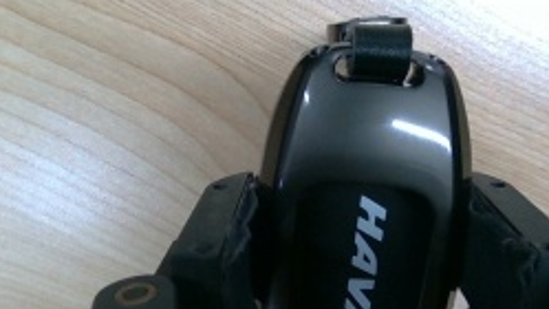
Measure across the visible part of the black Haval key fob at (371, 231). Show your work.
Actual size: about 3.6 cm
Opposite edges: (261, 227), (455, 235)
Size in the image = sqrt((455 - 261)^2 + (235 - 227)^2) = 194 px
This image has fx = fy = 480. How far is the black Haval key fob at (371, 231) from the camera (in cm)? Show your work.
Distance = focal length * actual size / size in the image = 480 * 3.6 / 194 = 8.9 cm
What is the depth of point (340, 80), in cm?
8.6
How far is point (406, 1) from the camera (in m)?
0.153
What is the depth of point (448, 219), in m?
0.087
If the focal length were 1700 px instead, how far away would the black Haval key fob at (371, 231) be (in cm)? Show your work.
Distance = focal length * actual size / size in the image = 1700 * 3.6 / 194 = 31.5 cm
